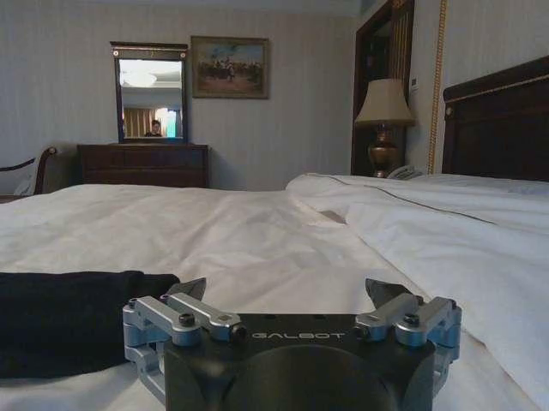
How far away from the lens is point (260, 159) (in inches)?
144.70

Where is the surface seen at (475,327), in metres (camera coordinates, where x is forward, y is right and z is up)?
(0.296, 0.182, -0.106)

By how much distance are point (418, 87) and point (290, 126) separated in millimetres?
1517

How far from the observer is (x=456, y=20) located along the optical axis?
6.523 ft

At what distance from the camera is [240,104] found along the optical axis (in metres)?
3.563

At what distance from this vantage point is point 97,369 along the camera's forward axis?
27.4 cm

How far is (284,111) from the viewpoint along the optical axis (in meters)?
3.632

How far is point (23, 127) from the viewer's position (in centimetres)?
333.6

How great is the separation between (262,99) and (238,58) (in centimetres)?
48.6

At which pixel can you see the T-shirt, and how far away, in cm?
[69, 321], 28.7 cm

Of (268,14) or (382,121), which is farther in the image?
(268,14)

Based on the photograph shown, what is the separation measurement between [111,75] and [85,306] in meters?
3.668

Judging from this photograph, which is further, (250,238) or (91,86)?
(91,86)

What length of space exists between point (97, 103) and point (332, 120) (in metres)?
2.463

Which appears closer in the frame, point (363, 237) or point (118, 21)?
point (363, 237)

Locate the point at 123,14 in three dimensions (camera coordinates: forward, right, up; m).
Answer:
(3.283, -1.448, 1.921)

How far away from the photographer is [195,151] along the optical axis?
309.4 cm

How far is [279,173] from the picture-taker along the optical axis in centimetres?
372.4
